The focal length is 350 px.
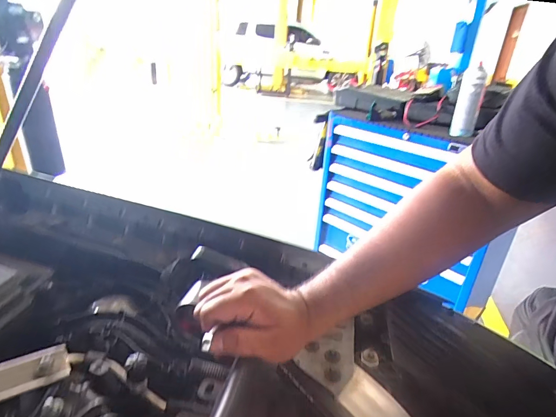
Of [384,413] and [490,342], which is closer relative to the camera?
[384,413]

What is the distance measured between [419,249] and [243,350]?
204 millimetres

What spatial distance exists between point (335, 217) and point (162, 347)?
1.22 m

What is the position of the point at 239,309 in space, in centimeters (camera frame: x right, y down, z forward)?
(-3.4, 9.0, 30.9)

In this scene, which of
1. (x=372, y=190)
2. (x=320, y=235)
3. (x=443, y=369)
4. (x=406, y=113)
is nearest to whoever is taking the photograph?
(x=443, y=369)

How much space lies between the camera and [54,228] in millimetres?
562

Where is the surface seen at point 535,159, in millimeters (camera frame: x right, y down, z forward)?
(208, -40, 282)

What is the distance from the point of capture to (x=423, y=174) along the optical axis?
1.24 m

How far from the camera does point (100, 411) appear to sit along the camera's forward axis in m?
0.31

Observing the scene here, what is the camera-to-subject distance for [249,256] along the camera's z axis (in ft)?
1.81

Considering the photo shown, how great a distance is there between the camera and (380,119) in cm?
123.5

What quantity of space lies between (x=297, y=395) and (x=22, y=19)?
5.023ft

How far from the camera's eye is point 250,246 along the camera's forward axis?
1.792 ft

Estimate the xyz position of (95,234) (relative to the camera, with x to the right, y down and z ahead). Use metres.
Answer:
(-0.292, 0.041, 0.557)

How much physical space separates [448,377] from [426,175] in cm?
88.5

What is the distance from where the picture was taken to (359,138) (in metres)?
1.31

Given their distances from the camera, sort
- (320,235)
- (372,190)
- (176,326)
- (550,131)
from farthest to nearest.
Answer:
(320,235) > (372,190) > (176,326) > (550,131)

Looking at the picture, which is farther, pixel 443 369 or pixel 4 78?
pixel 4 78

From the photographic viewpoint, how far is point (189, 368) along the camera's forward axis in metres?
0.37

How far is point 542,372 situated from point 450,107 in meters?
0.92

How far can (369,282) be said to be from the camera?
360 mm

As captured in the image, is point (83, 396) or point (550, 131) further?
point (83, 396)
